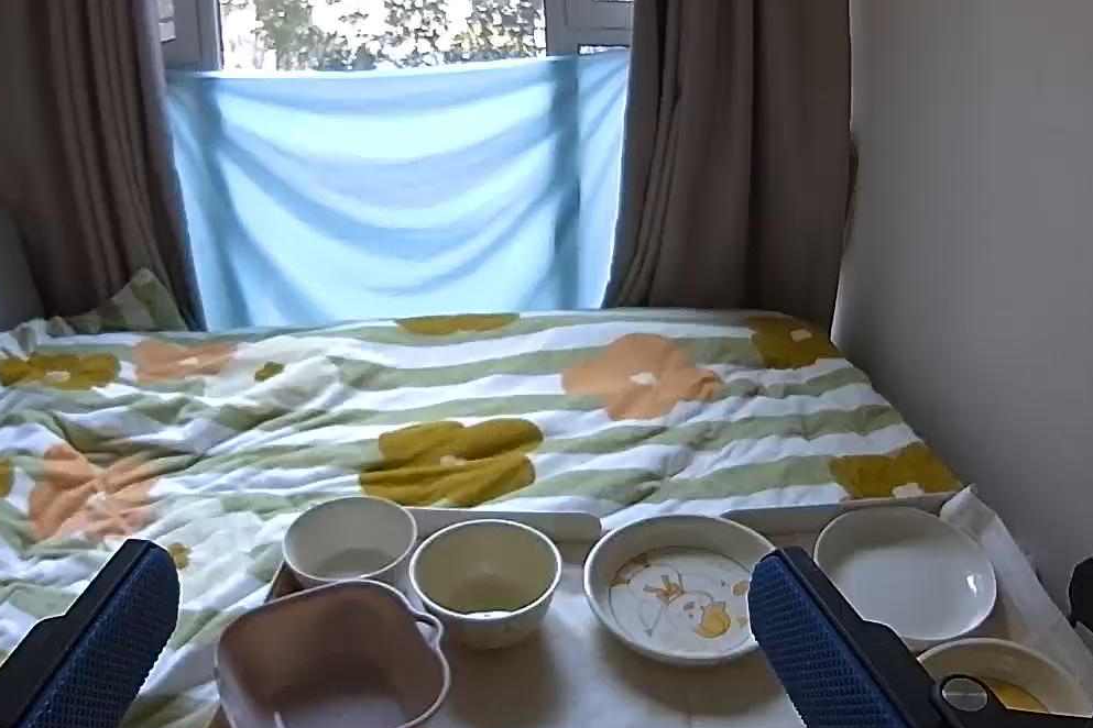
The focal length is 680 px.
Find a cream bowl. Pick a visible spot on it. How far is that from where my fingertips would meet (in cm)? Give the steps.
Where the fingertips would meet: pixel (467, 534), depth ≈ 13.1 cm
Cream bowl: pixel (487, 582), depth ≈ 52.5 cm
Forward = object depth - fingertip depth = 52.5 - 13.1 = 39.4 cm
Right of the fingertips ≈ 1.5 cm
Down from the fingertips ≈ 14.6 cm
Straight-line distance = sqrt(forward^2 + right^2 + down^2) = sqrt(39.4^2 + 1.5^2 + 14.6^2) = 42.0 cm
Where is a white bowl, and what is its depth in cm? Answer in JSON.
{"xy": [349, 543], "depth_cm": 56.7}
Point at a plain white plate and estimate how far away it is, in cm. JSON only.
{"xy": [905, 576], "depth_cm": 49.5}
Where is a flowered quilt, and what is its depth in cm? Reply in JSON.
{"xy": [358, 420], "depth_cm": 115.1}
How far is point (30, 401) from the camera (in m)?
1.051
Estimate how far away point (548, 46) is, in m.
1.528
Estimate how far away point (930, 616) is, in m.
0.447
